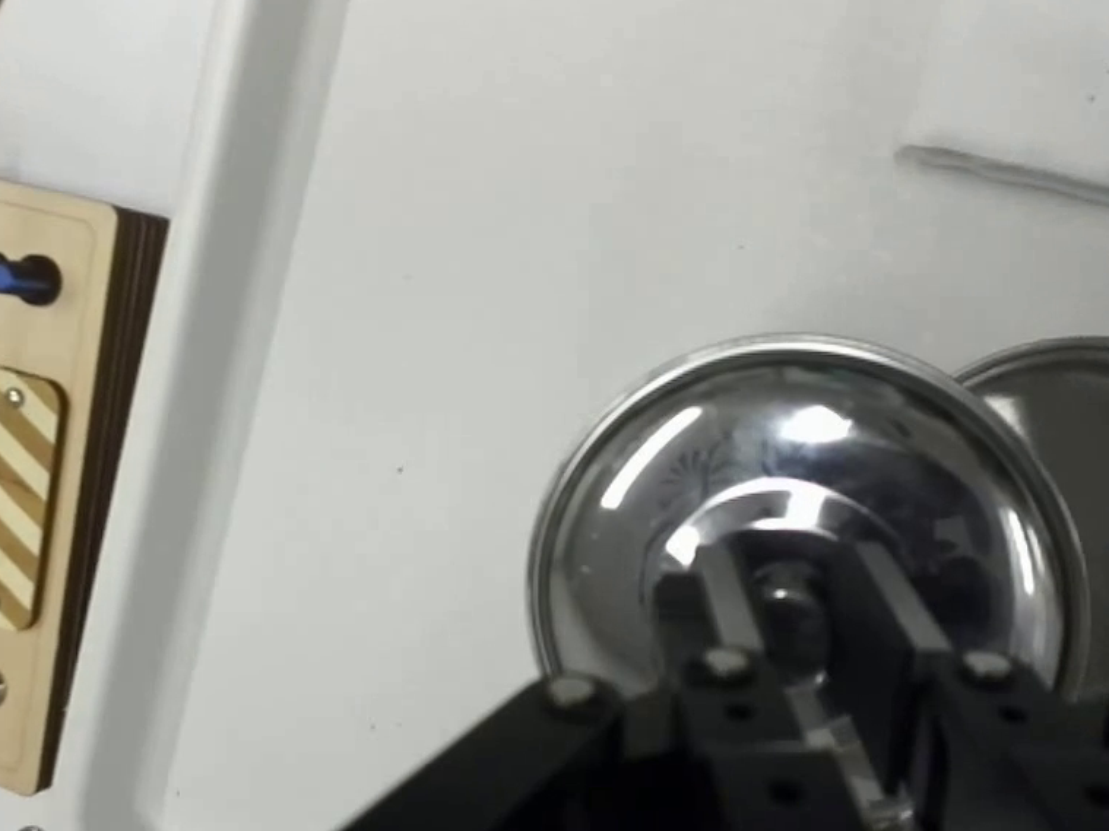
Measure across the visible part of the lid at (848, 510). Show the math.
True size ≈ 8.8 cm
Endpoints: (539, 518), (1062, 505)
Size in the image = √((1062 − 539)² + (518 − 505)²) = 523 px
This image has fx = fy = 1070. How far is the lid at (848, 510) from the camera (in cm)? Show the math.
Distance = focal length × true size / size in the image = 1070 × 8.8 / 523 = 18.0 cm
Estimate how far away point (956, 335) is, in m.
0.278
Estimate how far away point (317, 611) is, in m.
0.345
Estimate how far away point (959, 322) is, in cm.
27.7
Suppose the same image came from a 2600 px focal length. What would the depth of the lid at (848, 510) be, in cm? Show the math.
Distance = focal length × true size / size in the image = 2600 × 8.8 / 523 = 43.7 cm
